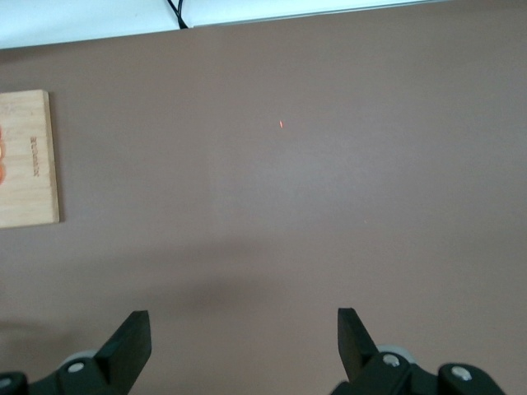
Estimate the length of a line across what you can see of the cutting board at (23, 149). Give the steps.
Real span ≈ 23.7 cm
Edge pixels: (19, 92), (29, 225)
Span in the image = sqrt((29 - 19)^2 + (225 - 92)^2) = 133 px
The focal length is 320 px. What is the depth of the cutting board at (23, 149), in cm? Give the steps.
Distance = focal length * real span / span in the image = 320 * 23.7 / 133 = 57.0 cm
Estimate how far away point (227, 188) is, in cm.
57.1
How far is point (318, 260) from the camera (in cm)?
56.8
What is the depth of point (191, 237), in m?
0.570
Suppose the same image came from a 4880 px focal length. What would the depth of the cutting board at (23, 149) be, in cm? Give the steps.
Distance = focal length * real span / span in the image = 4880 * 23.7 / 133 = 869.6 cm
